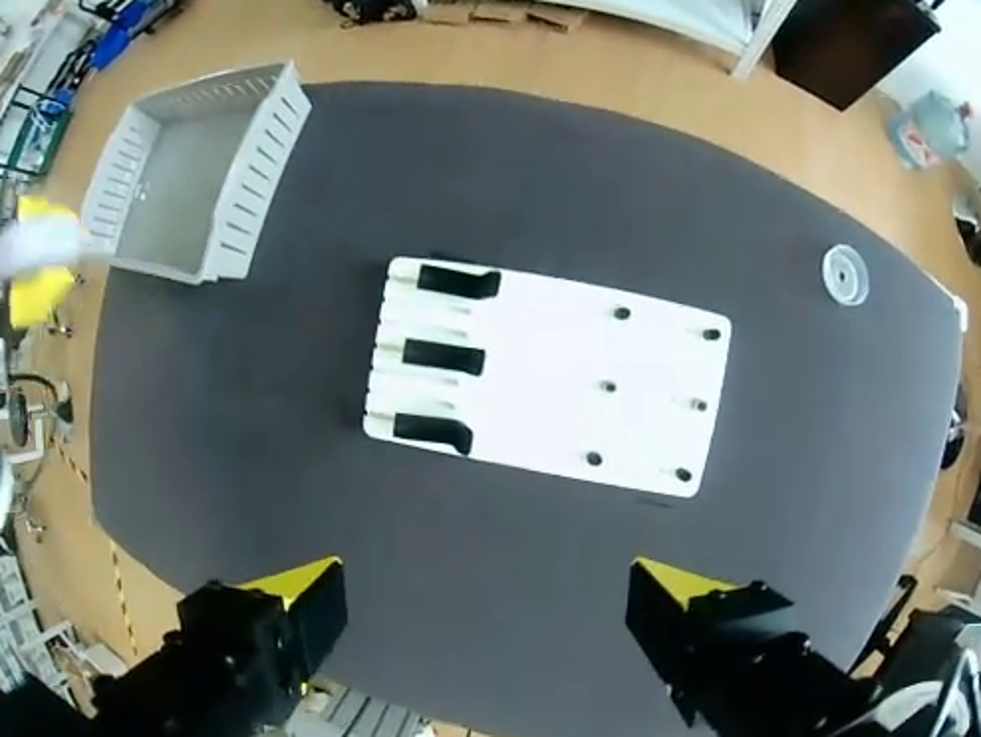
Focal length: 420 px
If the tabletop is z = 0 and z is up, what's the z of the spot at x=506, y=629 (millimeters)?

0

